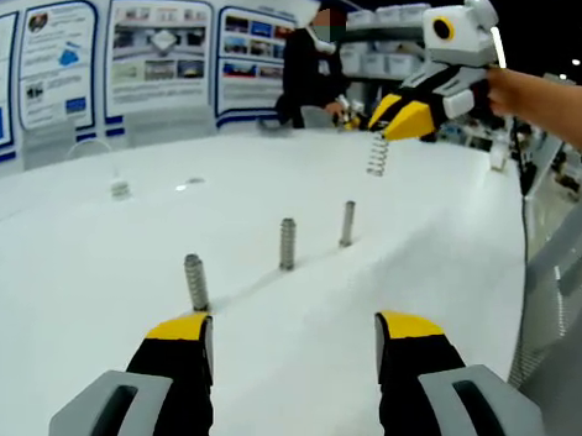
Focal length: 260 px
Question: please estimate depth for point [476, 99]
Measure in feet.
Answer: approx. 0.6 feet

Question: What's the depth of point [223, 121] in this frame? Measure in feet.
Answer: approx. 7.5 feet

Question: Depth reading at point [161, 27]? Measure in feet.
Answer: approx. 5.0 feet

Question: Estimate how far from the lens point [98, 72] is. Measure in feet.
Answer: approx. 4.4 feet

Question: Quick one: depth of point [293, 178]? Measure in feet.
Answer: approx. 1.9 feet

